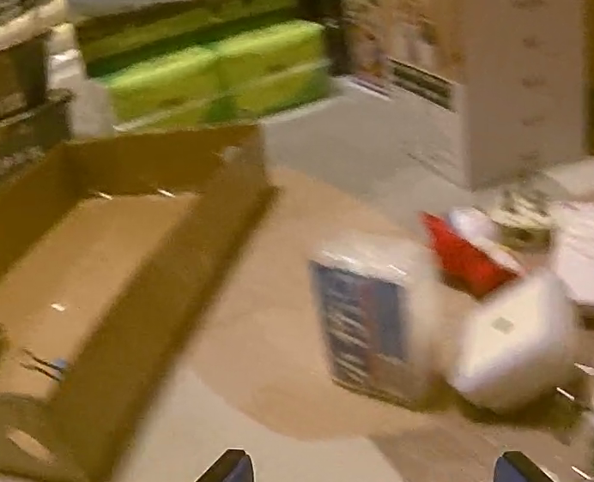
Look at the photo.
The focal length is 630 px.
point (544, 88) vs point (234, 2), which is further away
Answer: Point (234, 2)
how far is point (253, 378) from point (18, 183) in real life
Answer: 0.319 m
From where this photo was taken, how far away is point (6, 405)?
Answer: 0.282 m
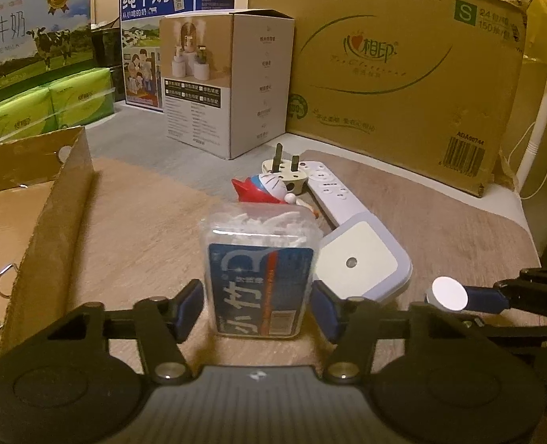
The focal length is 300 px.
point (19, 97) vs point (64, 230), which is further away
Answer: Point (19, 97)
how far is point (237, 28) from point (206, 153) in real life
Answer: 0.165 m
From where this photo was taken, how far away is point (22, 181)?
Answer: 0.270 m
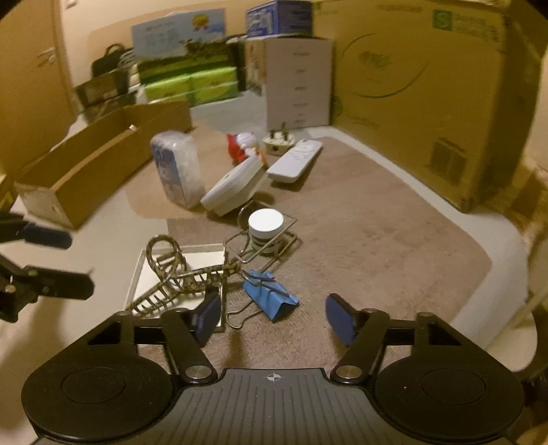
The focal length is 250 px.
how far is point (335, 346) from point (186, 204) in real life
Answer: 0.218 m
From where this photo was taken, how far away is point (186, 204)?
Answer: 0.282 m
